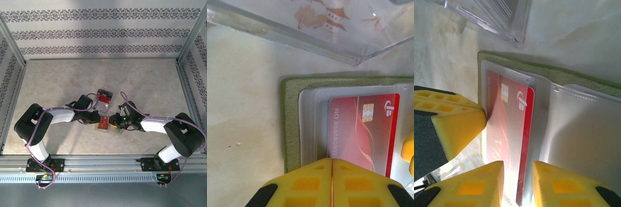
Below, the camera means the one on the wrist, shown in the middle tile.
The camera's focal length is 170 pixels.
How much do the fingers need to go left or right to get in line with the gold chip at [368, 113]? Measure in inches. Format: JSON Count right as positive.
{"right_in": 0.8}

For alignment with the white logo at [389, 107], what lateral step should the arm take? Measure in inches. Format: JSON Count right as positive.
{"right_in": 1.5}

How much more must the gripper move forward for its fingers to be level with the white logo at [389, 107]? Measure in inches. Format: JSON
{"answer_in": 1.2}

Along the gripper's forward direction, how far do the fingertips have left to the gold chip at [368, 113]? Measure in inches. Format: JSON
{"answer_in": 0.7}

which way in the cam pic up or down so the jaws face the gold chip at [368, 113]
Format: JSON
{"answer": "up"}

